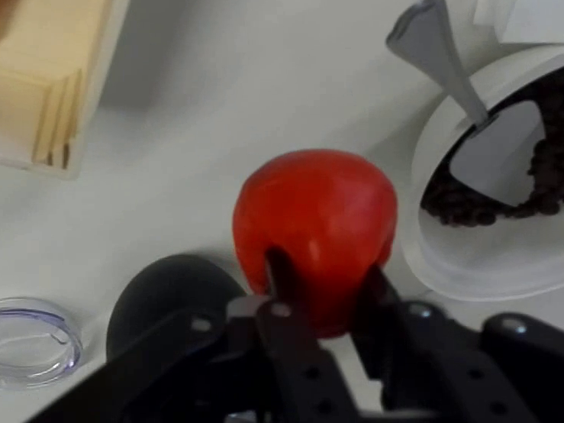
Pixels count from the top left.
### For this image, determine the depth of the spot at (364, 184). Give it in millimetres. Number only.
156

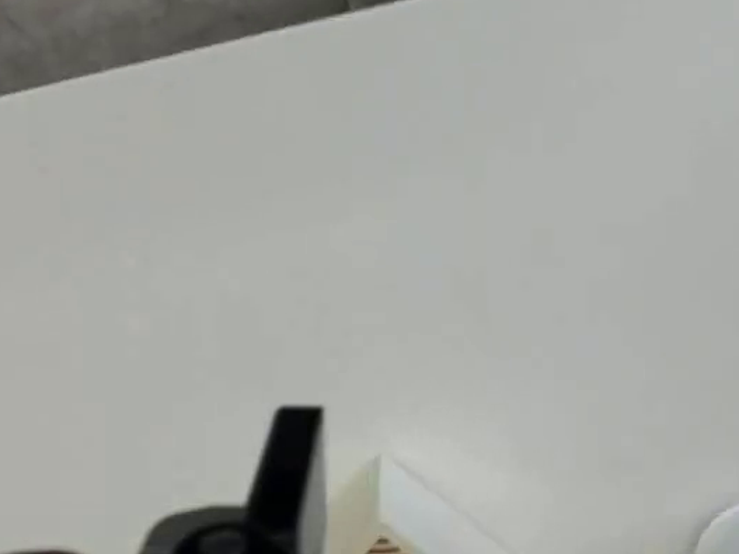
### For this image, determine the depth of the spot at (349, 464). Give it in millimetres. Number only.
390

